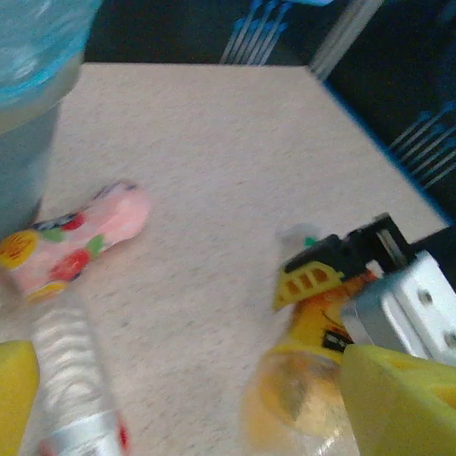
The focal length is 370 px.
- pre-approach end effector alignment for the orange-labelled bottle at (311,381): Right 2.6in / down 3.6in
- the pink-labelled bottle at (73,242) distance (gripper tips): 10.5in
- remaining stroke from fingertips to the orange-labelled bottle at (311,381): 2.8in
